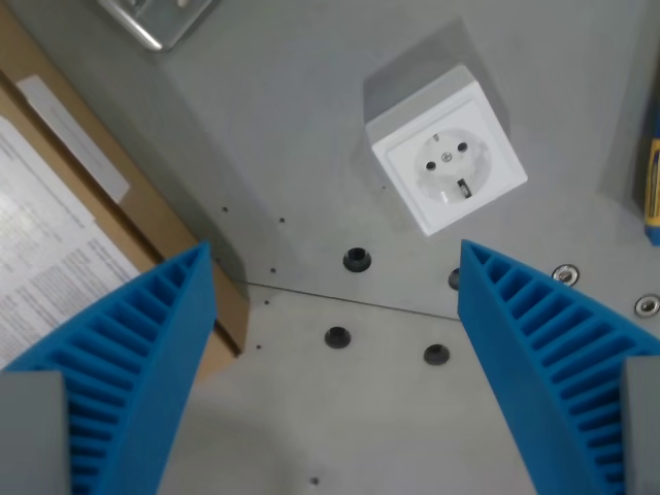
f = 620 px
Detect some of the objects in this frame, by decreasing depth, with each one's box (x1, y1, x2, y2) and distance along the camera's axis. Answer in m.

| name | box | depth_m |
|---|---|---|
| white power socket | [367, 66, 527, 236] | 0.337 |
| brown cardboard box | [0, 0, 249, 352] | 0.321 |
| brown cardboard box | [0, 73, 234, 380] | 0.301 |

